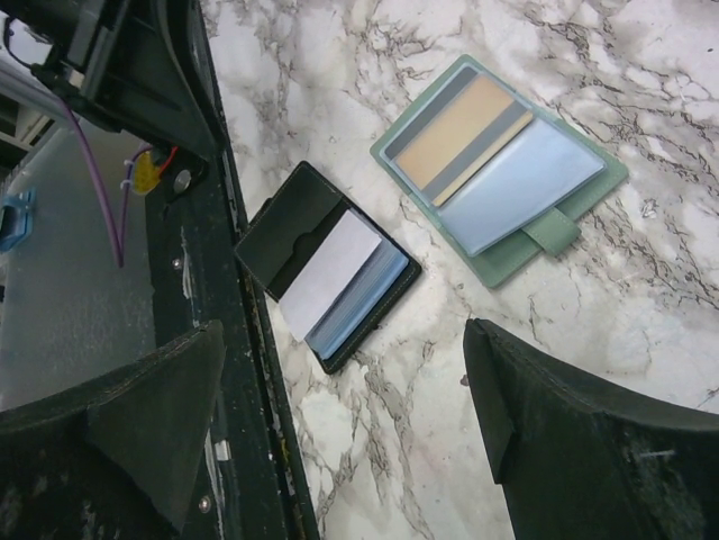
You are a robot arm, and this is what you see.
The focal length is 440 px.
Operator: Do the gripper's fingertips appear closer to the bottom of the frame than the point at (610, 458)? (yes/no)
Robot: No.
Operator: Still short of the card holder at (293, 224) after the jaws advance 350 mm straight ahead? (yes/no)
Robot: No.
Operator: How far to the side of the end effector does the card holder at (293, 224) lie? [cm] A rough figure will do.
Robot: Estimate: 5 cm left.
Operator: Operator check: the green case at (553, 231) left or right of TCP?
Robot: Right.
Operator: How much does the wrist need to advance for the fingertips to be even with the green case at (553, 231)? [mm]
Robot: Something like 101 mm.
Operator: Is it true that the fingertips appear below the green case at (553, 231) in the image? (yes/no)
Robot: Yes.
